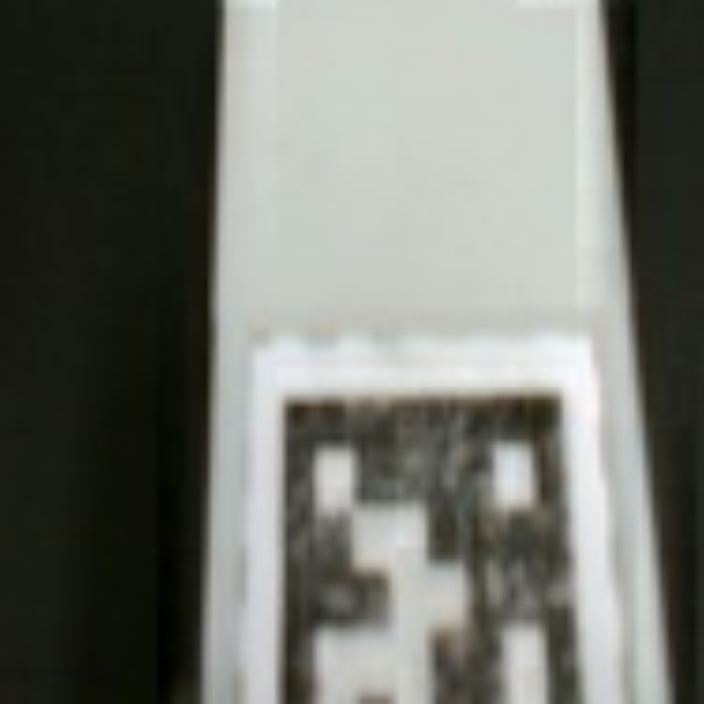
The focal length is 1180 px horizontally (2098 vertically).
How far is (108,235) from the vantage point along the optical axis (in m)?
0.123

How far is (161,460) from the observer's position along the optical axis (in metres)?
0.115

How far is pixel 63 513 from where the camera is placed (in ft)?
0.373

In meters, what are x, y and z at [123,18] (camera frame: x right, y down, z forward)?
(-0.026, -0.021, 0.132)

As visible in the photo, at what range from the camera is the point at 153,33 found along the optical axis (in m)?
0.131

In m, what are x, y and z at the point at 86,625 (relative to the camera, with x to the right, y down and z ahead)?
(-0.024, 0.014, 0.110)

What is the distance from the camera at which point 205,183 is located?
12.5 cm

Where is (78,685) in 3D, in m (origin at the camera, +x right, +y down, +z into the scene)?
(-0.025, 0.017, 0.109)

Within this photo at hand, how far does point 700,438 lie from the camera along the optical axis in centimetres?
11.4

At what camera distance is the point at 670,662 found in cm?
10.8

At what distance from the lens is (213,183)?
125 mm

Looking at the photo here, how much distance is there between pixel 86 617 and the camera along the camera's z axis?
0.363 feet
